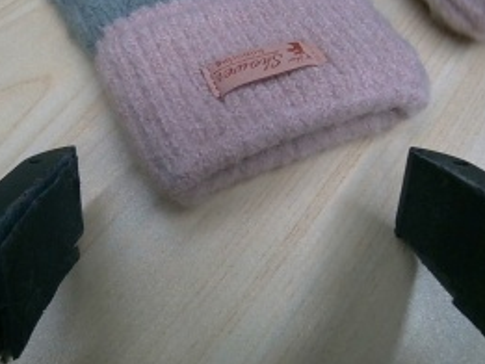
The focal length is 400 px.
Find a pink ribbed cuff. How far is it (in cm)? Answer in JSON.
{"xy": [210, 140], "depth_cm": 9.7}
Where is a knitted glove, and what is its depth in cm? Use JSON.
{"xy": [209, 4], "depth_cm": 12.1}
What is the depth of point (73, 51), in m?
0.130
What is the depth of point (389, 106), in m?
0.105
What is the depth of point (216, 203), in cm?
10.7
